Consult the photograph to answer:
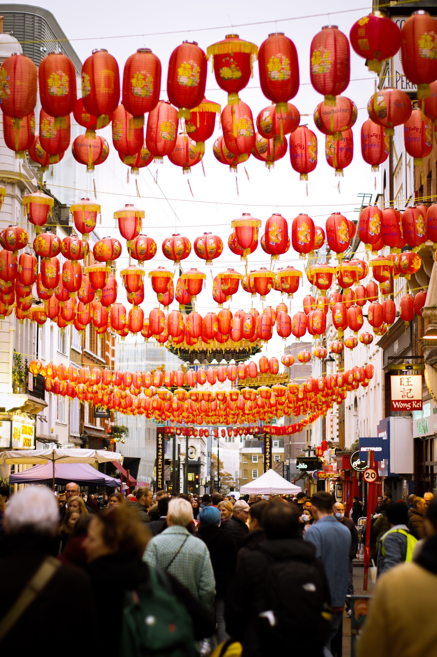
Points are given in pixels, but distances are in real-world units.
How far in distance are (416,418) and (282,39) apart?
17826mm

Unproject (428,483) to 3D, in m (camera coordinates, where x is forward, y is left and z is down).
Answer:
(23.06, -6.28, 4.61)

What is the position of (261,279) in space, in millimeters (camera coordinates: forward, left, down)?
(16156, -901, -1027)

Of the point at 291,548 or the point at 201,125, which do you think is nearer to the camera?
the point at 291,548

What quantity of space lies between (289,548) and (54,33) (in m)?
56.5

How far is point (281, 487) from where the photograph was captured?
871 inches

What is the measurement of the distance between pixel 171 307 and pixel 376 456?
2835 cm

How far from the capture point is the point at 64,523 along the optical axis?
878 centimetres

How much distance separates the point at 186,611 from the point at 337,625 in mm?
3843

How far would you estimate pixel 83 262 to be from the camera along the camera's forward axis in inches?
1724

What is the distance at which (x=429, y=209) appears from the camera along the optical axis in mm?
12562

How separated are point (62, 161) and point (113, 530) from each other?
4028cm

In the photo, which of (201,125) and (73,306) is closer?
(201,125)

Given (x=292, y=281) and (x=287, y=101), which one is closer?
(x=287, y=101)

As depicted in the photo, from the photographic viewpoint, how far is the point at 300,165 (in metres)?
10.7

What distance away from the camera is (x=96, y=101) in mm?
8641

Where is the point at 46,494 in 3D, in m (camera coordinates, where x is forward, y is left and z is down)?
(3.97, 0.88, 0.85)

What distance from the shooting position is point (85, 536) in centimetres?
547

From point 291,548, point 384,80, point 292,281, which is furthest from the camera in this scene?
point 384,80

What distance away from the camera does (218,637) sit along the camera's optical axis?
8422mm

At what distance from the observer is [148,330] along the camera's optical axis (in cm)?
2097

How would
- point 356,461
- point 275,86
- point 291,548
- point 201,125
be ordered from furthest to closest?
point 356,461 > point 201,125 > point 275,86 > point 291,548

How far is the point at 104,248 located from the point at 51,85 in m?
5.92
